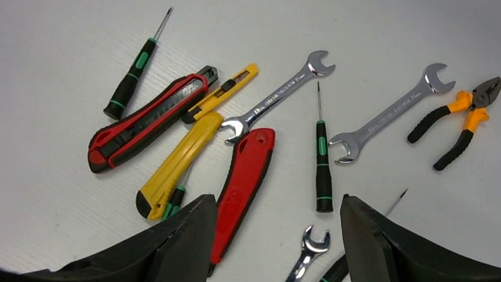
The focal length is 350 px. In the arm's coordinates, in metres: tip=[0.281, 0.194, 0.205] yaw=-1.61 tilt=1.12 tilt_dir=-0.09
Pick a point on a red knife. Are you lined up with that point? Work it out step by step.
Red knife: pixel (240, 192)
Spot straight below the gripper: (259, 228)
Error right in the image ≈ -0.018 m
Error up in the image ≈ 0.032 m
Image right, in the arm's axes = (cos(yaw), sin(yaw)) = (cos(-1.61), sin(-1.61)) = (-0.039, -0.999)
Image up, in the arm's axes = (-sin(yaw), cos(yaw)) = (0.999, -0.039)
Move = error right × image right + error up × image up = -0.018 × (-0.039, -0.999) + 0.032 × (0.999, -0.039) = (0.033, 0.017) m
Goal = tip + move = (0.281, 0.194) + (0.033, 0.017) = (0.314, 0.211) m
Distance to move = √(0.033² + 0.017²) = 0.037 m
Lined up (within 0.02 m)? 0.037 ≥ 0.02, so no
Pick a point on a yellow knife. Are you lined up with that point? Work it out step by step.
Yellow knife: pixel (179, 165)
Spot straight below the gripper: (259, 228)
Error right in the image ≈ -0.079 m
Error up in the image ≈ 0.058 m
Image right, in the arm's axes = (cos(yaw), sin(yaw)) = (cos(-1.61), sin(-1.61)) = (-0.039, -0.999)
Image up, in the arm's axes = (-sin(yaw), cos(yaw)) = (0.999, -0.039)
Move = error right × image right + error up × image up = -0.079 × (-0.039, -0.999) + 0.058 × (0.999, -0.039) = (0.061, 0.077) m
Goal = tip + move = (0.281, 0.194) + (0.061, 0.077) = (0.342, 0.271) m
Distance to move = √(0.061² + 0.077²) = 0.098 m
Lined up (within 0.02 m)? 0.098 ≥ 0.02, so no
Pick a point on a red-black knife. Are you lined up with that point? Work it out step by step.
Red-black knife: pixel (144, 125)
Spot straight below the gripper: (259, 228)
Error right in the image ≈ -0.117 m
Error up in the image ≈ 0.098 m
Image right, in the arm's axes = (cos(yaw), sin(yaw)) = (cos(-1.61), sin(-1.61)) = (-0.039, -0.999)
Image up, in the arm's axes = (-sin(yaw), cos(yaw)) = (0.999, -0.039)
Move = error right × image right + error up × image up = -0.117 × (-0.039, -0.999) + 0.098 × (0.999, -0.039) = (0.102, 0.113) m
Goal = tip + move = (0.281, 0.194) + (0.102, 0.113) = (0.383, 0.307) m
Distance to move = √(0.102² + 0.113²) = 0.152 m
Lined up (within 0.02 m)? 0.152 ≥ 0.02, so no
